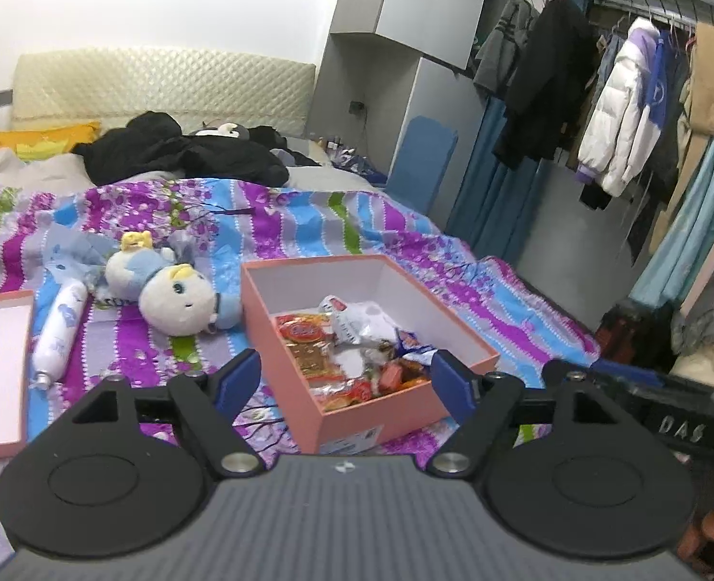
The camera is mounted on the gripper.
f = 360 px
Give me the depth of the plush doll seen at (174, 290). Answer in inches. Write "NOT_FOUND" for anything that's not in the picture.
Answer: 20.3
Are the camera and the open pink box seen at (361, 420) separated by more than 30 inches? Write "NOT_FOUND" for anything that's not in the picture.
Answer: No.
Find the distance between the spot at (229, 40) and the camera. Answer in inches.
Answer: 62.9
